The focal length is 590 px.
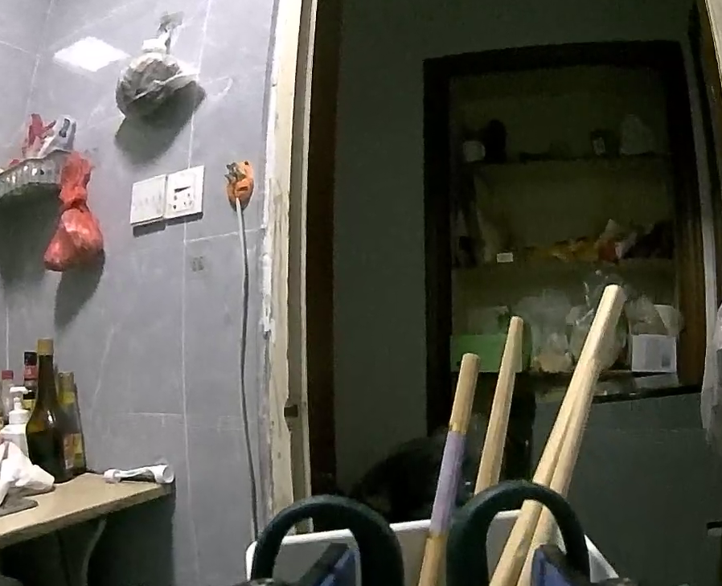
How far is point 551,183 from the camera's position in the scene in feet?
6.73

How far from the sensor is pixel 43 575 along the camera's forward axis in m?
0.93

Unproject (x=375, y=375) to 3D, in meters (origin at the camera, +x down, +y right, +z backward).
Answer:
(0.294, 0.053, -2.110)

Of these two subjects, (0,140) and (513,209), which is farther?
(513,209)

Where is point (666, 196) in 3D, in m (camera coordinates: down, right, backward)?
(-0.377, 1.039, -1.875)

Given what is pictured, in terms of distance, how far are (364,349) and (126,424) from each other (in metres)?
1.17

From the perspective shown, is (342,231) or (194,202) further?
(342,231)

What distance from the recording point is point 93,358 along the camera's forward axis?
1.10 metres

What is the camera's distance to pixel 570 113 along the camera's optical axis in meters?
2.06

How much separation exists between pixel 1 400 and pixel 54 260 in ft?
1.10

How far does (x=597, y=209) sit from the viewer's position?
1.97 meters

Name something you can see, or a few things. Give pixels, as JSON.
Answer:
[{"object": "lilac-wrapped handle", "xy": [449, 467]}]

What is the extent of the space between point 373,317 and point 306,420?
3.872 feet

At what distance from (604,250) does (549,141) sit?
0.47m

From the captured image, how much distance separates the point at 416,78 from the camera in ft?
7.14

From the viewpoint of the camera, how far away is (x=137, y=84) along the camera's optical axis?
3.294 feet

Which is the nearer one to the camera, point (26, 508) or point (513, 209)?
point (26, 508)

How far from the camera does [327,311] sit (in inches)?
41.08
